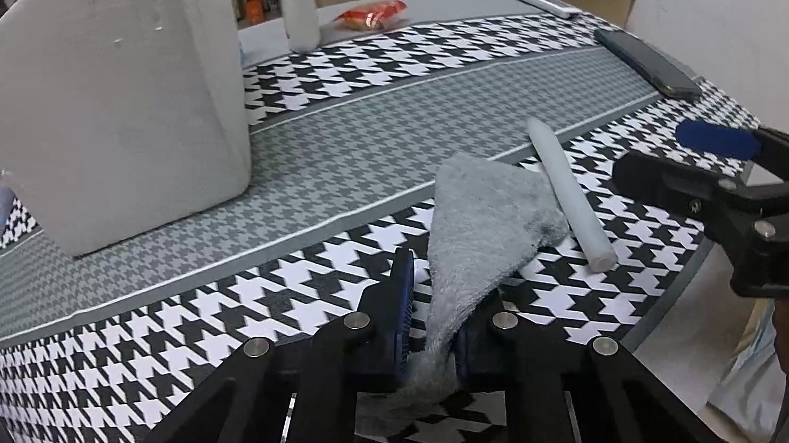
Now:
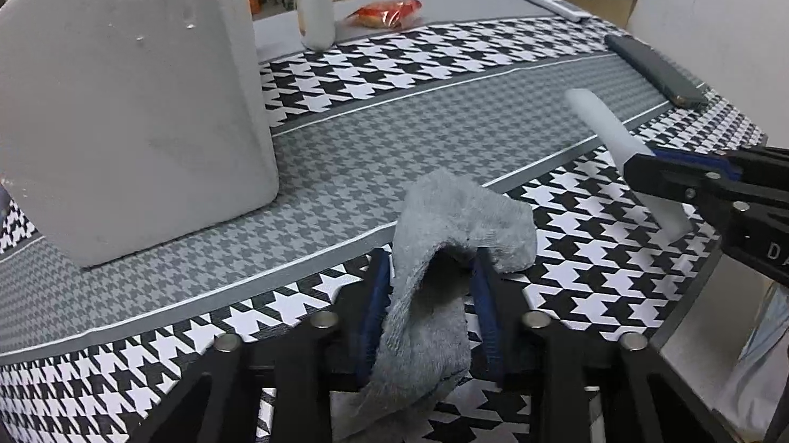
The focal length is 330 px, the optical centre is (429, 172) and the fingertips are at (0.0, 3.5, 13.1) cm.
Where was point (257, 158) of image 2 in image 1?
[223, 149]
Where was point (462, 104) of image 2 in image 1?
[436, 98]
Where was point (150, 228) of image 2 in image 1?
[131, 219]
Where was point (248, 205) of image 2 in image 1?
[218, 196]
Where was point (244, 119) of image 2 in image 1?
[209, 111]
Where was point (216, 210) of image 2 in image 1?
[190, 200]
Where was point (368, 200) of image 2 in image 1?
[331, 190]
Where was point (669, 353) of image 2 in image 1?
[648, 352]
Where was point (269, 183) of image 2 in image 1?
[235, 174]
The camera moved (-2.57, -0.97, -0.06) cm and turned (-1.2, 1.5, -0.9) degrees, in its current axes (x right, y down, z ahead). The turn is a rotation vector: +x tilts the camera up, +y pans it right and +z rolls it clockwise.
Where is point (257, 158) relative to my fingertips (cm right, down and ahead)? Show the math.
In image 1: (223, 149)
Lens distortion: too large to triangulate
Estimated depth ≈ 14.4 cm
Right of the camera ≈ -8.3 cm
Down from the camera ≈ -0.7 cm
From the fingertips = (right, down, depth) − fingertips = (-8.3, -0.7, 14.4) − (0.0, 3.5, 13.1) = (-8.3, -4.2, 1.3) cm
Would the fingertips close on that exact spot? no
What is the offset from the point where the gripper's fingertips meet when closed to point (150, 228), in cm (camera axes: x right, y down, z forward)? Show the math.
In image 1: (131, 219)
Lens distortion: too large to triangulate
Estimated depth ≈ 13.0 cm
Right of the camera ≈ -15.3 cm
Down from the camera ≈ 3.1 cm
From the fingertips = (right, down, depth) − fingertips = (-15.3, 3.1, 13.0) − (0.0, 3.5, 13.1) = (-15.3, -0.4, -0.1) cm
Would the fingertips close on that exact spot? no
